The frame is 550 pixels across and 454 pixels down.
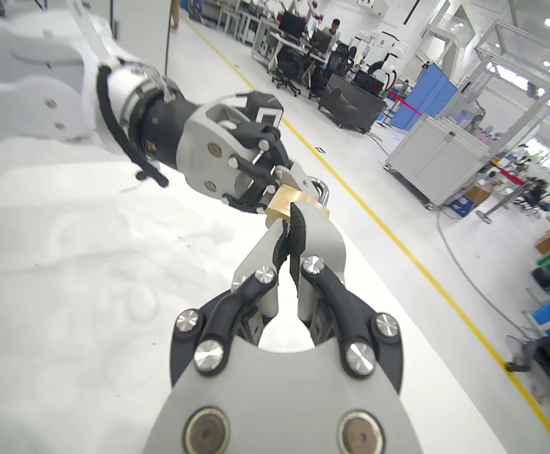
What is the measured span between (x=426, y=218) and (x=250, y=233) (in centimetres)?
285.6

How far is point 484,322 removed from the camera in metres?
1.592

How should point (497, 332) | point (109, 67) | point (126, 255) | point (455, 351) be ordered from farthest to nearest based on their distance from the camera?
point (497, 332)
point (455, 351)
point (126, 255)
point (109, 67)

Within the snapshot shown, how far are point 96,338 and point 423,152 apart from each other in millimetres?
3446

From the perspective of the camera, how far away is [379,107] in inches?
154.24

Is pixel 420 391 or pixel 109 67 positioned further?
pixel 420 391

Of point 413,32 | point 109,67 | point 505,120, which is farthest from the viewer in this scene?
point 413,32

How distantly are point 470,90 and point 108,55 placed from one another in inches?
136.72

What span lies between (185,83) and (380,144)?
12.215ft

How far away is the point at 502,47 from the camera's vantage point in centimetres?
215.4

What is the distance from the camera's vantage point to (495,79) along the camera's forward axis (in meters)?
2.262

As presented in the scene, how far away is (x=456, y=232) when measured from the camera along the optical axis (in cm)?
265.2

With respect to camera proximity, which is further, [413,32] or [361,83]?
[413,32]

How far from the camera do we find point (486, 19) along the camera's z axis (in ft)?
15.056

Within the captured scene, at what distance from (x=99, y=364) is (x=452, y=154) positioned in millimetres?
3354

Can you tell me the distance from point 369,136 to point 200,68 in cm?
346.2

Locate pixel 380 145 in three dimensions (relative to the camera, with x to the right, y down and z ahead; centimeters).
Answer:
(196.6, -140.0, 423.4)

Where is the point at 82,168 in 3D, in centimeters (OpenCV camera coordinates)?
(-38.4, -8.4, 35.3)

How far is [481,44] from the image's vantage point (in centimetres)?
212.6

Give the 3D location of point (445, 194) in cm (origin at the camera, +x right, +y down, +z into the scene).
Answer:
(205.2, -24.1, 260.5)

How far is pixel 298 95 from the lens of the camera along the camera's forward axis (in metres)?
4.319

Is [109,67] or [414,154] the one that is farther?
[414,154]

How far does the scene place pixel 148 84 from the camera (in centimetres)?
14.1
